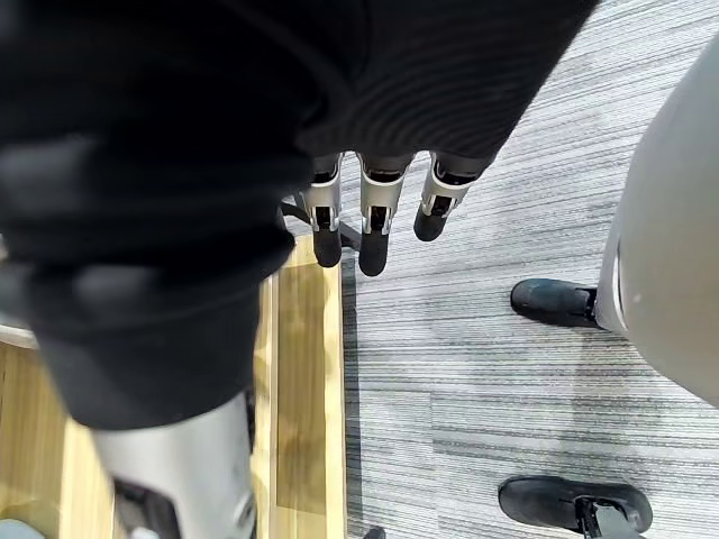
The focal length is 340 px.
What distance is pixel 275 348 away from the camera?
0.438m

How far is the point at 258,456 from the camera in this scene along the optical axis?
398 mm

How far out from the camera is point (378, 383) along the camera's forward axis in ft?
2.063

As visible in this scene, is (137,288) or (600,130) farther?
(600,130)

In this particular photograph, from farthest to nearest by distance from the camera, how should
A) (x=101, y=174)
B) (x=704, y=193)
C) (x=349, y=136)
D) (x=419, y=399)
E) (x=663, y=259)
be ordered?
(x=419, y=399)
(x=663, y=259)
(x=704, y=193)
(x=349, y=136)
(x=101, y=174)

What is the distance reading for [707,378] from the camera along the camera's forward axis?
0.135 m

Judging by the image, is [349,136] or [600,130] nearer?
[349,136]

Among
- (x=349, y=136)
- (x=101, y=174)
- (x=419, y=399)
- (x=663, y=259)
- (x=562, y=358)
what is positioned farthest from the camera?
(x=419, y=399)

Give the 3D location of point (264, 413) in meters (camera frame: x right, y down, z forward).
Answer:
(-0.104, 0.159, 0.409)

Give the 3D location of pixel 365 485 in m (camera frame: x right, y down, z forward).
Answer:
(0.028, 0.370, 0.614)

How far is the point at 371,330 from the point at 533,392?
28.3cm

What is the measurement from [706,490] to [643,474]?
69mm

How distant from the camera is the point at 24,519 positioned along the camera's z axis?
318mm

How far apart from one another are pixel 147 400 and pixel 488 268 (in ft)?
1.890

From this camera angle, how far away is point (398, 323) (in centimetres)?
62.5

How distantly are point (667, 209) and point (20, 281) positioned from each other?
18.9 cm

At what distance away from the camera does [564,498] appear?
1.510 feet

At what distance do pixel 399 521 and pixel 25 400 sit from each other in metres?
0.561

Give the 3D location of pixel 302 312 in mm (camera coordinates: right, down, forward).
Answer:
(-84, 54, 598)

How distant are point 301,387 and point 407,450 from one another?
0.702ft

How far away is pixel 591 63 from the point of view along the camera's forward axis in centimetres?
53.4

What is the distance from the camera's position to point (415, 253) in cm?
62.6

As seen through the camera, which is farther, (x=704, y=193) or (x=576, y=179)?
(x=576, y=179)
